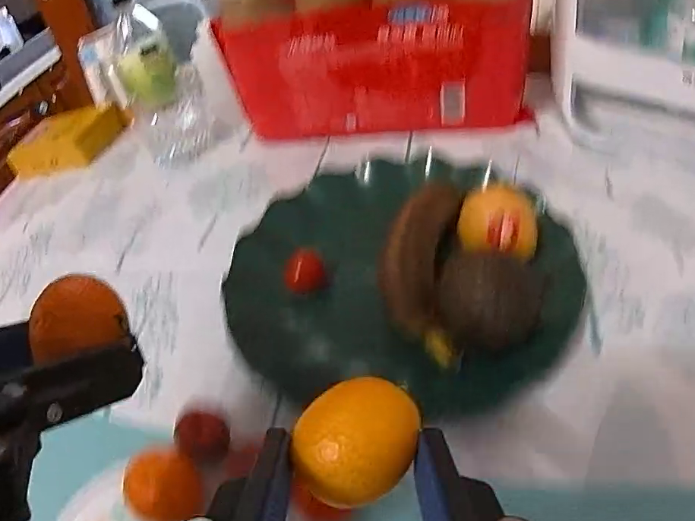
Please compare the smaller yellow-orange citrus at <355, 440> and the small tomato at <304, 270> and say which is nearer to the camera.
smaller yellow-orange citrus
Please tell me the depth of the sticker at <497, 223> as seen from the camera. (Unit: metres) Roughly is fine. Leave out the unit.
0.28
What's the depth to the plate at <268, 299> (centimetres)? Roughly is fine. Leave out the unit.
31
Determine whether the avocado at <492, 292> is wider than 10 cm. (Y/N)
N
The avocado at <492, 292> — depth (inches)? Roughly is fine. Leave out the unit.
9
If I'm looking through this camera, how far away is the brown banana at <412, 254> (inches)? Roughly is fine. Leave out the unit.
11
